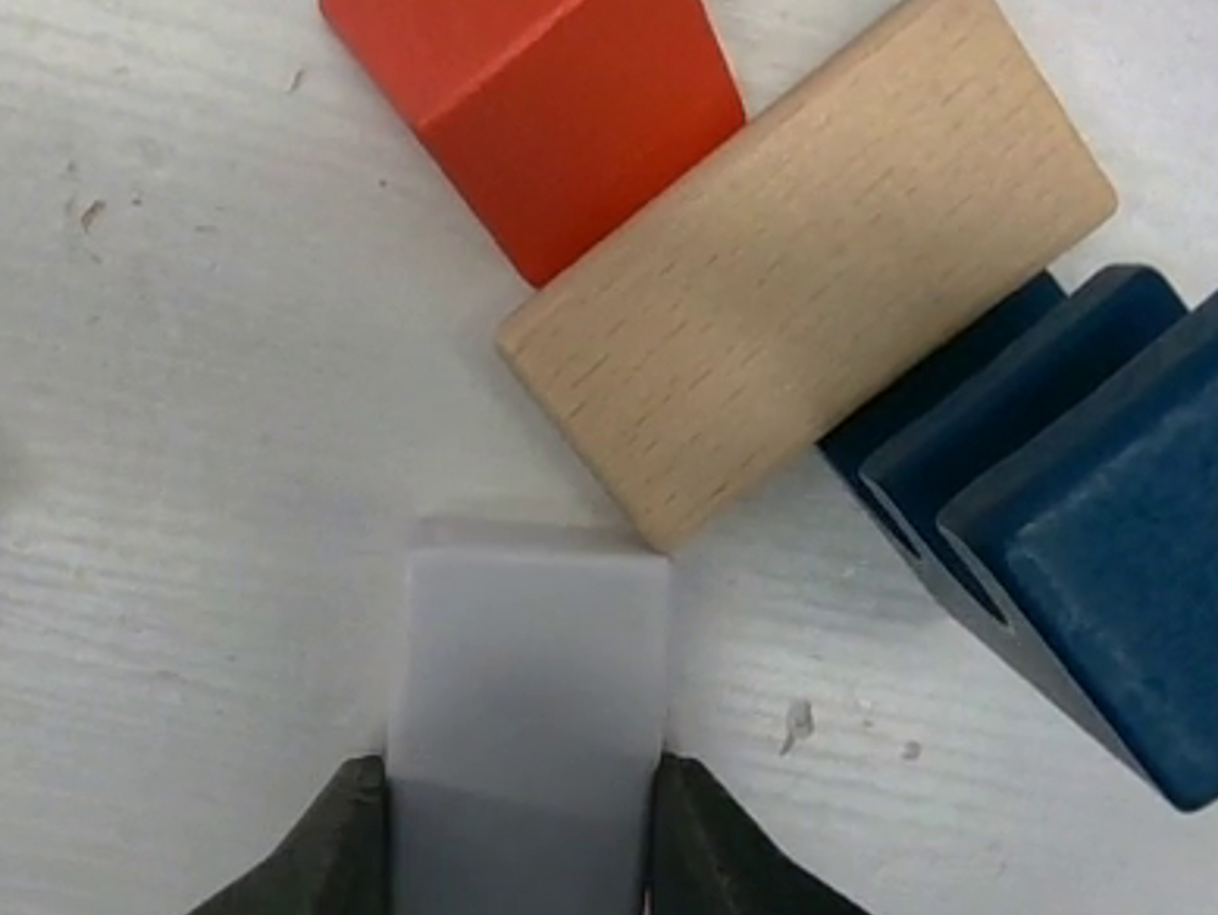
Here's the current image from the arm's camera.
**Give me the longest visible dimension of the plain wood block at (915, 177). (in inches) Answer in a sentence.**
It's 2.3 inches long.

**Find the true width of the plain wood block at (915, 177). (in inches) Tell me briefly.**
About 1.1 inches across.

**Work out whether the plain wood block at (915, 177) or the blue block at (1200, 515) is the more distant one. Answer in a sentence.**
My answer is the plain wood block.

